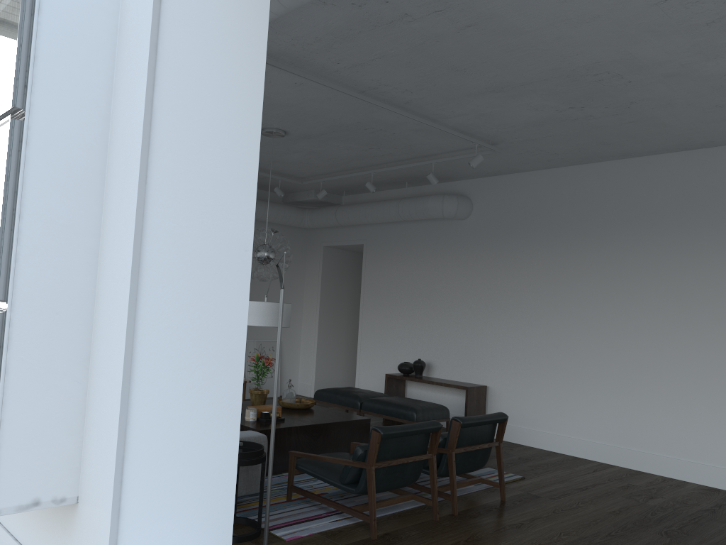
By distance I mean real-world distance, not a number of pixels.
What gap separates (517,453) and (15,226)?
18.8ft

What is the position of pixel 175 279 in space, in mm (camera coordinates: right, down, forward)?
(-508, 18, 1702)

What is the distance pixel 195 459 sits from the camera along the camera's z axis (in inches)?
68.6

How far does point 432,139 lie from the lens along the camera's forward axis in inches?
253

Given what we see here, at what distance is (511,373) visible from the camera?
295 inches

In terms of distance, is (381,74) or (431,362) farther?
(431,362)

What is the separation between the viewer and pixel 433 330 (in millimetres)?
8404

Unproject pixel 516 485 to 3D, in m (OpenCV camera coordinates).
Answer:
(1.34, 1.86, 5.49)

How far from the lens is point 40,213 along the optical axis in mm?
2550

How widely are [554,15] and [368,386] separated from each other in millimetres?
6447

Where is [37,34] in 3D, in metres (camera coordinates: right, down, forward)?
(-1.32, -0.96, 2.54)

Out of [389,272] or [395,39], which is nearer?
[395,39]

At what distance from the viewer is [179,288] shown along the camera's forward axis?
1.71 metres

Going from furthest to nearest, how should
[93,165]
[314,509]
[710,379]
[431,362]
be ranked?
1. [431,362]
2. [710,379]
3. [314,509]
4. [93,165]

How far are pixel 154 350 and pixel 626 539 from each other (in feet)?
12.7

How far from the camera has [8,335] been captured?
247cm

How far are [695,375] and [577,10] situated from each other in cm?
401

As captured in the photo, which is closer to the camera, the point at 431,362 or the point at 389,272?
the point at 431,362

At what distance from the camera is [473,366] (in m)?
7.90

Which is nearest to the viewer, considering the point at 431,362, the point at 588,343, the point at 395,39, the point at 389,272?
the point at 395,39

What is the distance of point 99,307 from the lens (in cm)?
266

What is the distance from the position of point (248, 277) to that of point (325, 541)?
2629 millimetres

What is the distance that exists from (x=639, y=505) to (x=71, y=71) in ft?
16.6
